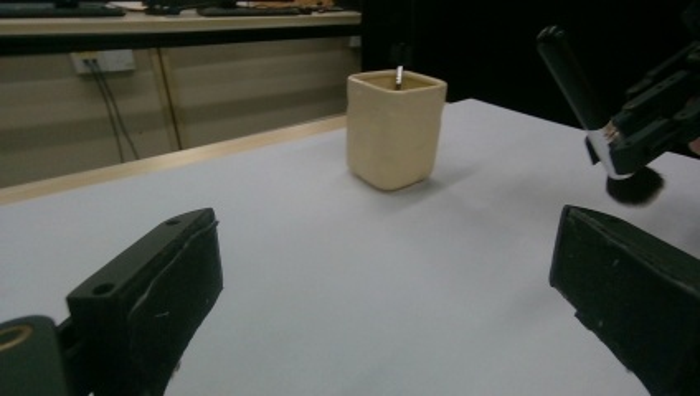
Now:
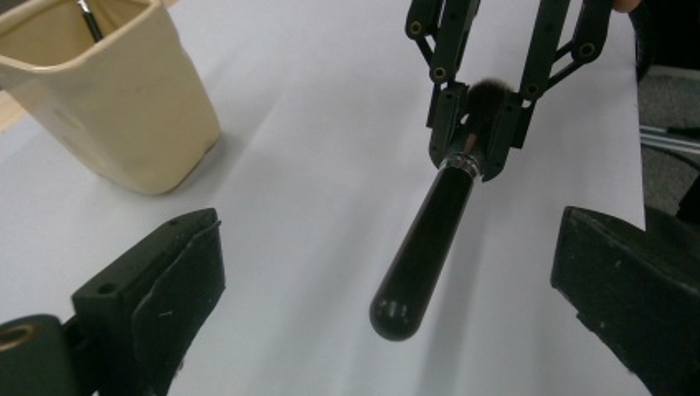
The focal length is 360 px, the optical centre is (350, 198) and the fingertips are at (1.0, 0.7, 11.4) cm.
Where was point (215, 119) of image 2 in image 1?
[433, 163]
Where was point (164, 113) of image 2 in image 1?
[416, 139]
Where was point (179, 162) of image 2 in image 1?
[403, 175]
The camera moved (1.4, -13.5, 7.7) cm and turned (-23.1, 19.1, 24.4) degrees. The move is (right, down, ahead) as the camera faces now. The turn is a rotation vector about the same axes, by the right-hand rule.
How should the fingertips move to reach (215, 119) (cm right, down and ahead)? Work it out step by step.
In image 1: (433, 163)
Lens distortion: small
Without the rotation = (433, 163) rotated by (23.1, -19.1, -24.4) degrees = (258, -4)
Shift in y = -4 − 119 = -123 px
Pixels from centre = -4 − 198 = -202 px
Depth = (focal length × move down − pixels from centre × move ahead) ÷ shift = (360 × (-13.5) − (-202) × 7.7) ÷ (-123) = (-4860 − (-1555.4)) ÷ (-123) = -3304.6 ÷ (-123) = 26.9 cm
Right of the camera = (x − centre x) × depth ÷ focal length = (215 − 350) × 26.9 ÷ 360 = -10.1 cm
Down from the camera = (y − centre y) × depth ÷ focal length = (119 − 198) × 26.9 ÷ 360 = -5.9 cm
Offset = (right, down, depth) − fingertips = (-10.1, -5.9, 26.9) − (1.0, 0.7, 11.4) = (-11.1, -6.6, 15.5) cm
If I closed now, would that point be between the fingertips? no
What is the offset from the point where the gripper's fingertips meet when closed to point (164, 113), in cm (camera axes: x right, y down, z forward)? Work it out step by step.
In image 1: (416, 139)
Lens distortion: small
Without the rotation = (416, 139) rotated by (23.1, -19.1, -24.4) degrees = (226, -28)
Shift in y = -28 − 113 = -141 px
Pixels from centre = -28 − 198 = -226 px
Depth = (focal length × move down − pixels from centre × move ahead) ÷ shift = (360 × (-13.5) − (-226) × 7.7) ÷ (-141) = (-4860 − (-1740.2)) ÷ (-141) = -3119.8 ÷ (-141) = 22.1 cm
Right of the camera ≈ -11.6 cm
Down from the camera ≈ -5.3 cm
Offset = (right, down, depth) − fingertips = (-11.6, -5.3, 22.1) − (1.0, 0.7, 11.4) = (-12.6, -6.0, 10.7) cm
If I closed now, would that point be between the fingertips? no
